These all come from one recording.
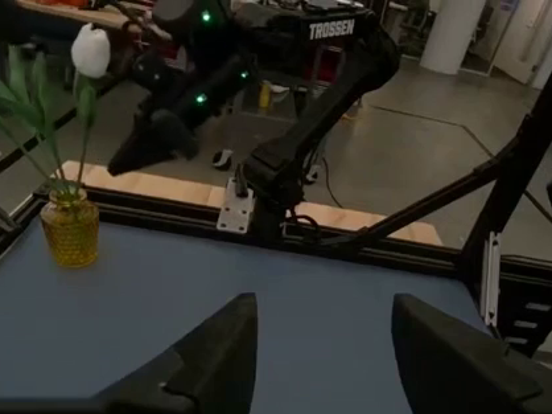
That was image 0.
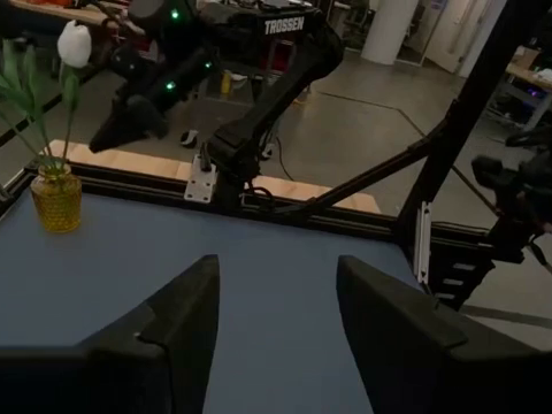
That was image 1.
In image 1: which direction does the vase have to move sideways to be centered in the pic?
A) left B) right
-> B
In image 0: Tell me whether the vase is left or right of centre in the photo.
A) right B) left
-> B
